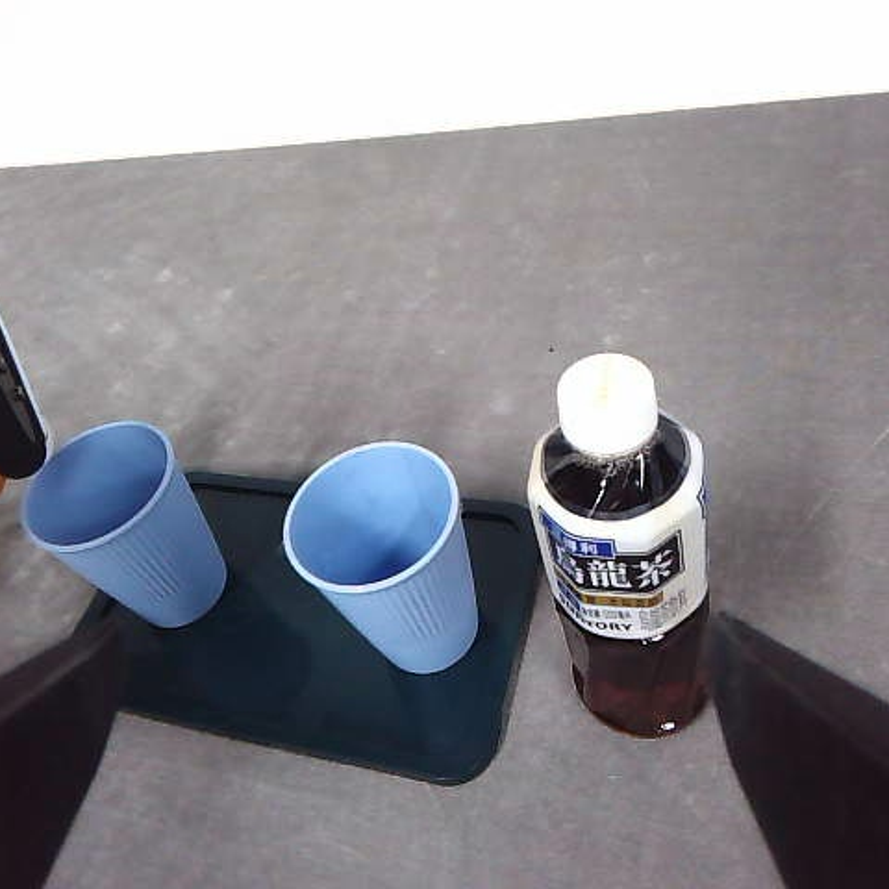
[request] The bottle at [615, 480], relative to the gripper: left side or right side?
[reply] right
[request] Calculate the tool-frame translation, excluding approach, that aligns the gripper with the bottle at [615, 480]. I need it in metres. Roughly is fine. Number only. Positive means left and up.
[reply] [-0.06, -0.04]
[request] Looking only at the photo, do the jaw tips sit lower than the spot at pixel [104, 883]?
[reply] no
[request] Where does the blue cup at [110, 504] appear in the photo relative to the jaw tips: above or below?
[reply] above
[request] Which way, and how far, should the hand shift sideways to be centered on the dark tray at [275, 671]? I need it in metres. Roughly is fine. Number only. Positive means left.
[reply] 0.08
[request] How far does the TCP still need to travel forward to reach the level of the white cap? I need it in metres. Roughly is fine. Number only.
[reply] 0.14
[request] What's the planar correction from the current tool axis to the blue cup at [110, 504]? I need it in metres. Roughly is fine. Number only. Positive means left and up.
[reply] [0.17, -0.13]
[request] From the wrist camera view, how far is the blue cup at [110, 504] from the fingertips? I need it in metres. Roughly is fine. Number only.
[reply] 0.39
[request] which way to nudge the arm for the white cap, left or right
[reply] right
